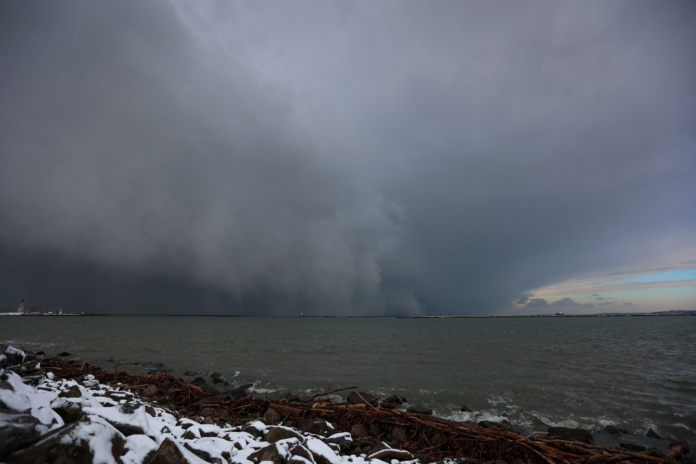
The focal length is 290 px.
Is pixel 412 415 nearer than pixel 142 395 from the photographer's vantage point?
Yes

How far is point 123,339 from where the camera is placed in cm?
3616

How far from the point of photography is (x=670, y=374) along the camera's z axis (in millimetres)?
17578

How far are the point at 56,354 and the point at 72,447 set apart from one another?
1193 inches

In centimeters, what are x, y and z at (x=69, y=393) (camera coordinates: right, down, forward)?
(-478, 277, 496)

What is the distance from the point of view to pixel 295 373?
18.1m

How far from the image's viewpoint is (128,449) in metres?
3.15

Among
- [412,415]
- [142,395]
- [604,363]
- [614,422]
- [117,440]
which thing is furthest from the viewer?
[604,363]

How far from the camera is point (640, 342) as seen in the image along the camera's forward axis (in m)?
38.6

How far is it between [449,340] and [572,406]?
114ft

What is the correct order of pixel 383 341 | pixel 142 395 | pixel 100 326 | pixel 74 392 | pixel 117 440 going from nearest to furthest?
pixel 117 440 → pixel 74 392 → pixel 142 395 → pixel 383 341 → pixel 100 326

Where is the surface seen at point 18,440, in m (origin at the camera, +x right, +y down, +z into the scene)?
(-2.67, 1.69, 2.35)

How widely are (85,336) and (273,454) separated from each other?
51.5 metres

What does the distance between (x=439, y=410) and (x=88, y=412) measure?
1123 centimetres

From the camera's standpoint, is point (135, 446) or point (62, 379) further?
point (62, 379)

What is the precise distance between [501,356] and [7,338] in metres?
54.2

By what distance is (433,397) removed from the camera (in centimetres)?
1325

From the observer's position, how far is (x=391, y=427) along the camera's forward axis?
717cm

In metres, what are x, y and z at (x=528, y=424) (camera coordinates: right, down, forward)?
(6.35, 6.78, 10.19)

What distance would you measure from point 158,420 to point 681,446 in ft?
27.1

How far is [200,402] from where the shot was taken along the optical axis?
30.1 ft

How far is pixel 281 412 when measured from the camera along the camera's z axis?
26.5 feet

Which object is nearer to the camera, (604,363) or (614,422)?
(614,422)
